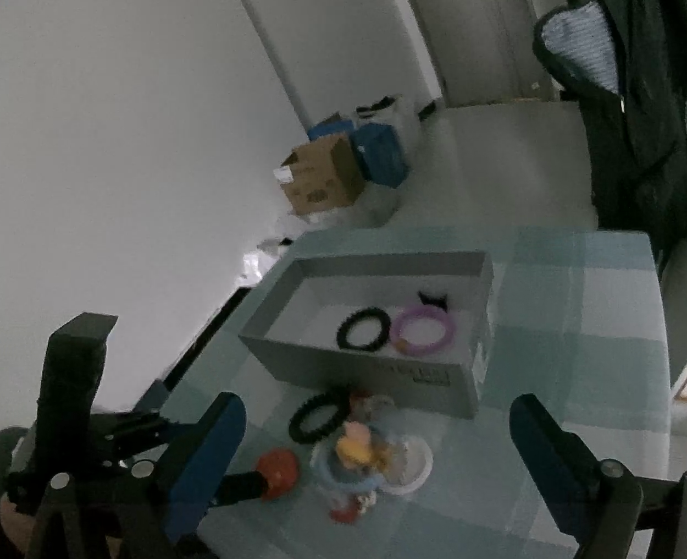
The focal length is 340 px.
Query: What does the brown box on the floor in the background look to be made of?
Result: It looks like it's made of cardboard.
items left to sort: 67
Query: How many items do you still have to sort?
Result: I have 67 items left to sort.
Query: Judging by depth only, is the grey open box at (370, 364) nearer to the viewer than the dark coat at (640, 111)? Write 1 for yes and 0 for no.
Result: 1
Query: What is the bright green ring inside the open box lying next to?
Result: The ring is purple, not green; it's beside a black one.
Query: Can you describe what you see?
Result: A table with a checked cloth holds an open box and a small pile of rings and trinkets, with my gripper in front and more boxes on the floor behind.
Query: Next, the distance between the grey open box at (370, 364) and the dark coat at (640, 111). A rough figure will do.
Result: About 43 centimetres
